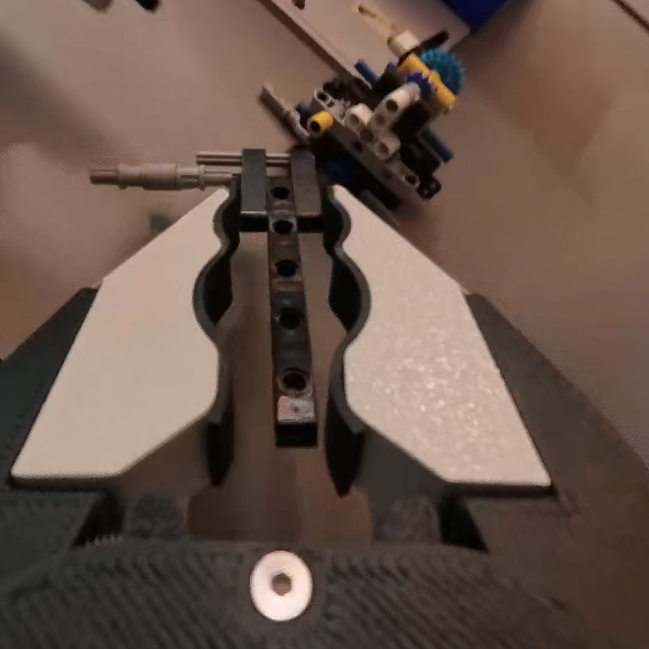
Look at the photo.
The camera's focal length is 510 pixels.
(1) I'd like the distance from the camera to pixel (269, 23). [mm] Number only.
Solution: 237
(2) Which one is more in the foreground, pixel (530, 360) or pixel (276, 225)?
Solution: pixel (530, 360)
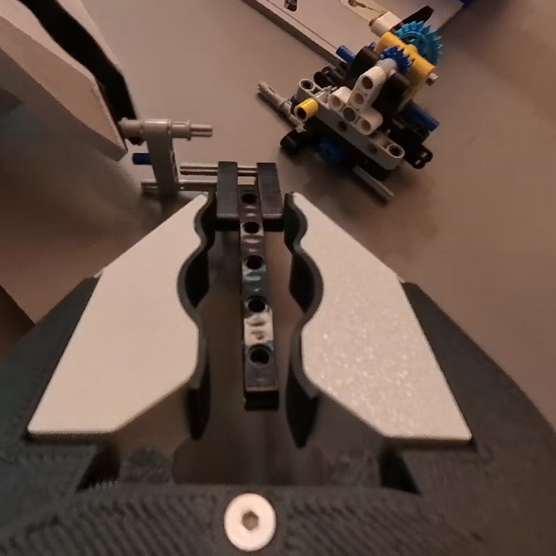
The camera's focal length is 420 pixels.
(3) I'd like the distance from the camera to pixel (6, 163). [mm] Number only.
Solution: 160
(4) Which one is more in the foreground, pixel (42, 279) or pixel (374, 156)?
Solution: pixel (42, 279)
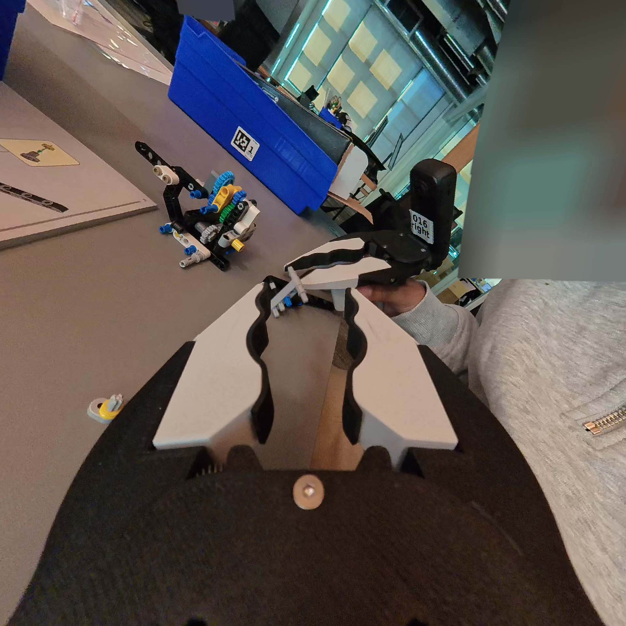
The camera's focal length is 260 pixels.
(5) I'd like the distance from the camera to pixel (330, 163). [mm] Number only.
Solution: 407
(6) Which one is more in the foreground, pixel (366, 165) or pixel (88, 176)?
Solution: pixel (88, 176)
